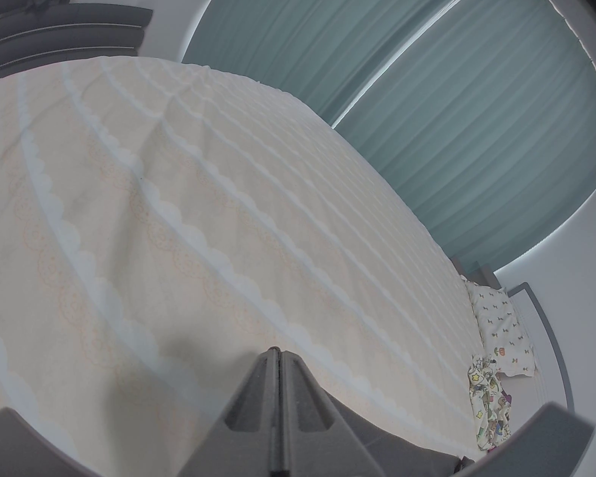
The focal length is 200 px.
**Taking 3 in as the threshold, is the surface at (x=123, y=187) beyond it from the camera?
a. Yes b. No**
a

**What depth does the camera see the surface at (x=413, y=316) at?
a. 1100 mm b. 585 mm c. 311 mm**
c

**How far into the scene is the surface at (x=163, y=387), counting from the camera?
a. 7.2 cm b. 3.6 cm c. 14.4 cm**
a

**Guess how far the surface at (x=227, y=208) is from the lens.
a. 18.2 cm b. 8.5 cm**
a

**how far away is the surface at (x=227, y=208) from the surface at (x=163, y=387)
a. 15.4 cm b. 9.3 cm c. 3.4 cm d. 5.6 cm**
a

